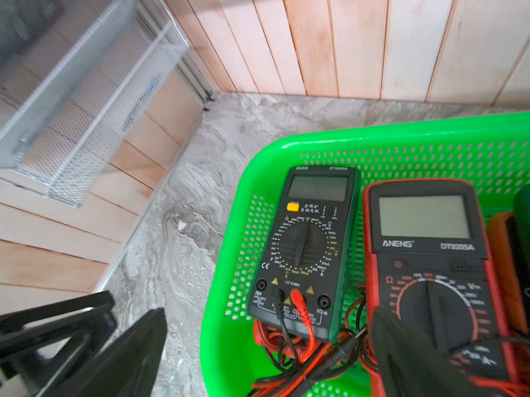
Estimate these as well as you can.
Question: Which way should the gripper drift, right or left, to steer clear of the basket at 504,152?
(a) right (b) left
Answer: b

Question: From the camera's point of view, which way should the gripper move to get away from the red-framed multimeter, right or left?
(a) right (b) left
Answer: b

Question: From the viewpoint of someone looking back toward the camera, is the red-framed multimeter on their right or left?
(a) left (b) right
Answer: a

